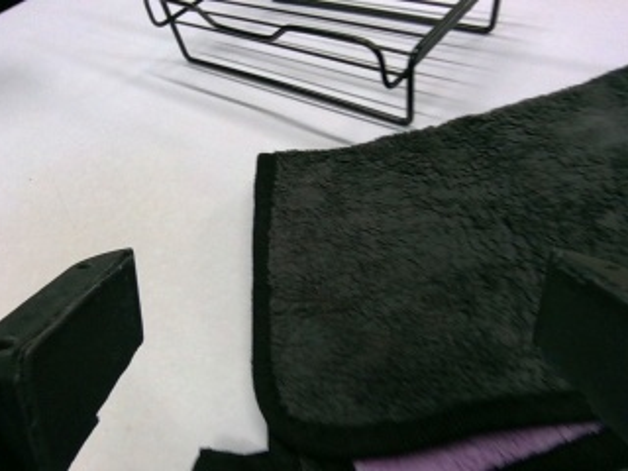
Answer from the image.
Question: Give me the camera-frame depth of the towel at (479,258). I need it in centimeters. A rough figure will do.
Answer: 16 cm

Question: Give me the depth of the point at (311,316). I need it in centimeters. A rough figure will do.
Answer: 16 cm

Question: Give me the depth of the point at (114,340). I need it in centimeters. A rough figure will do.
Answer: 8 cm

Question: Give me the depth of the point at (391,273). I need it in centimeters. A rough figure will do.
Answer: 16 cm

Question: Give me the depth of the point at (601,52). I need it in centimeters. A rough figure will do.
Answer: 25 cm

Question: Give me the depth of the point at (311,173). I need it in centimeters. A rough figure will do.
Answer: 20 cm

